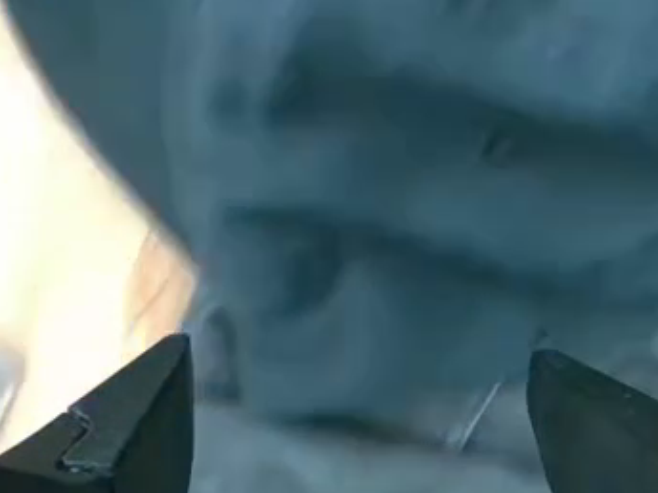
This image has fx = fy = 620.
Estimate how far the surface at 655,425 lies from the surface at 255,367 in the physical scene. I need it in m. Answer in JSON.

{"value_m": 0.127}

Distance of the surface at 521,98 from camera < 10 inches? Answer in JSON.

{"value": true}

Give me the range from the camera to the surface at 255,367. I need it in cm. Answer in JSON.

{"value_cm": 18.1}

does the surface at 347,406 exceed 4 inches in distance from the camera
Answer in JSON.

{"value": true}

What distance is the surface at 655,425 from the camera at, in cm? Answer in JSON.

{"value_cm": 7.0}

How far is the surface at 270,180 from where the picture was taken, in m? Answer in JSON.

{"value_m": 0.142}

